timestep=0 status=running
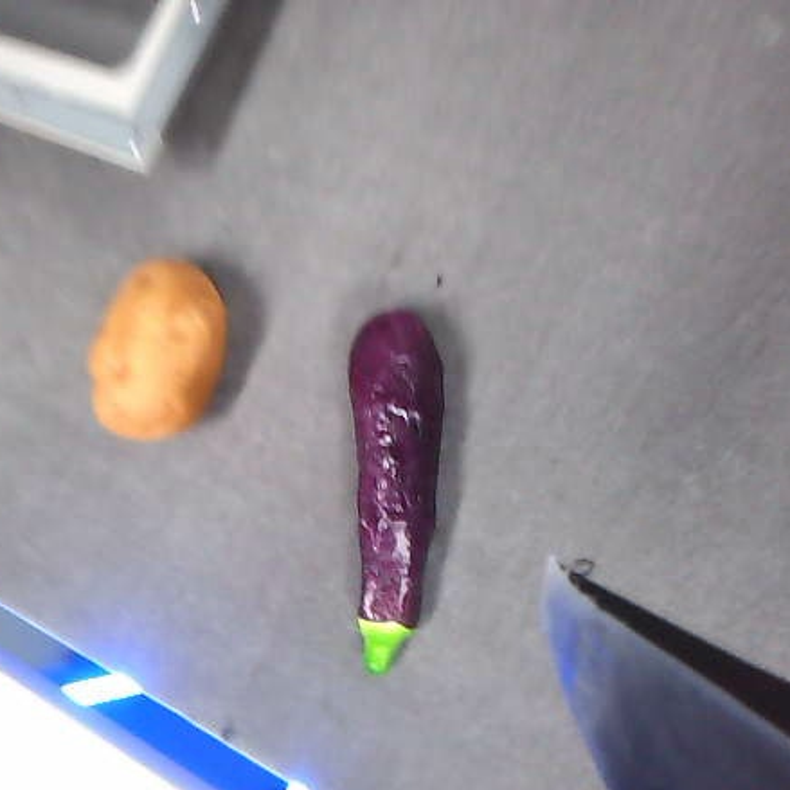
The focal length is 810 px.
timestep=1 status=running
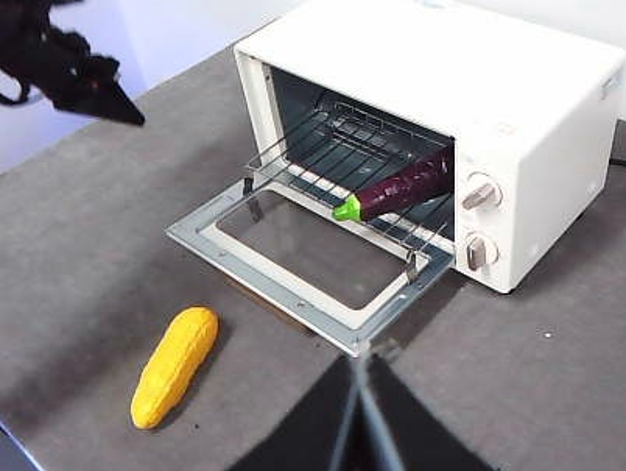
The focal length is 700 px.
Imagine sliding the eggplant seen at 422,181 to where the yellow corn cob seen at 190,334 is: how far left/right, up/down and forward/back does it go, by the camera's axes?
23 cm left, 15 cm down, 2 cm back
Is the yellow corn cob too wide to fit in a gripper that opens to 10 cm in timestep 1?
no
